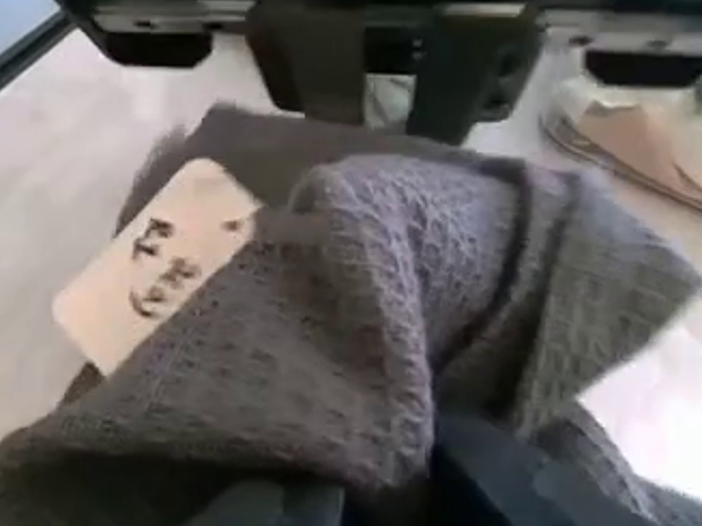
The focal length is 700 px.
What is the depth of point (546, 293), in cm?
11.3
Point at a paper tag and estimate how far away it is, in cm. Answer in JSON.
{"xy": [187, 235], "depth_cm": 15.5}
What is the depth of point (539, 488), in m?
0.069
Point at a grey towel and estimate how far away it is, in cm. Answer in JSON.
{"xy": [445, 284], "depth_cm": 10.8}
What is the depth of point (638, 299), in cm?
11.6
